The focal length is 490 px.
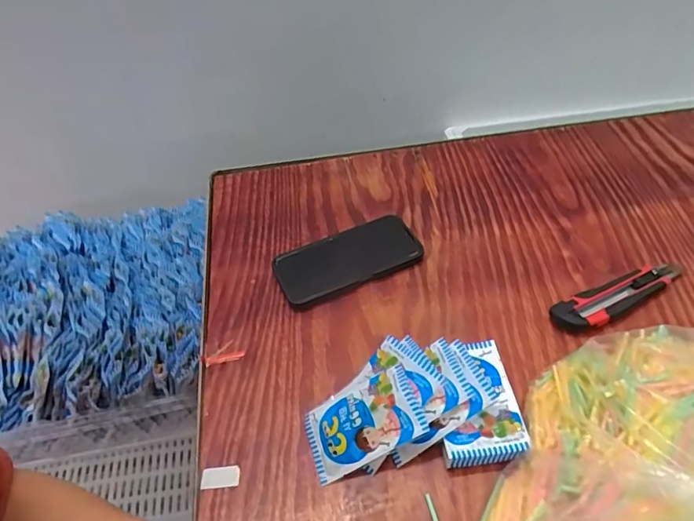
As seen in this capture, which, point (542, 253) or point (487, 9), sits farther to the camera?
point (487, 9)

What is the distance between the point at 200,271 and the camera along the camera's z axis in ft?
2.20

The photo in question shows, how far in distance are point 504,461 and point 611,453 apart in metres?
0.08

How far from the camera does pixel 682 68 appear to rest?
1033mm

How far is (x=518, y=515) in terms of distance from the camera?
38.0cm

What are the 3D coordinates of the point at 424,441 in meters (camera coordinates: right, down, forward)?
(0.065, 0.152, 0.414)

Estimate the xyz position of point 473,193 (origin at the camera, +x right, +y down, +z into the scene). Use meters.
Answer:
(0.170, -0.090, 0.660)

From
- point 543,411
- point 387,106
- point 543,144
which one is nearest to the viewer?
point 543,411

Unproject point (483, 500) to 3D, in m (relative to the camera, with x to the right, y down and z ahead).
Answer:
(0.110, 0.194, 0.396)

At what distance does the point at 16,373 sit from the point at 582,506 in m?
0.66

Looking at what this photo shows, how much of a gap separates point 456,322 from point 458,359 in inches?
3.20

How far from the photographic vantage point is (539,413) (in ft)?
1.36

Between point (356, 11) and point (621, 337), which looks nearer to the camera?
point (621, 337)

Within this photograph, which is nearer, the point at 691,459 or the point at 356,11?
the point at 691,459

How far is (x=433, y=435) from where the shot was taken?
1.352ft

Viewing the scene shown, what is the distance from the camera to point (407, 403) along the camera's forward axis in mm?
416

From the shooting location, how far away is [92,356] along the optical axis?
0.58 metres

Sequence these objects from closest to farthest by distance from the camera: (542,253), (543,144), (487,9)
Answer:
1. (542,253)
2. (543,144)
3. (487,9)

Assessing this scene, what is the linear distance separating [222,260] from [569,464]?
1.387 ft

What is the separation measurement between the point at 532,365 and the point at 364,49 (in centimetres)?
52.9

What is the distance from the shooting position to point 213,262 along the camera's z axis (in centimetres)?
60.3

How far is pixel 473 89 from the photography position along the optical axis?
1001mm

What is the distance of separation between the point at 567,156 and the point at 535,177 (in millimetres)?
64
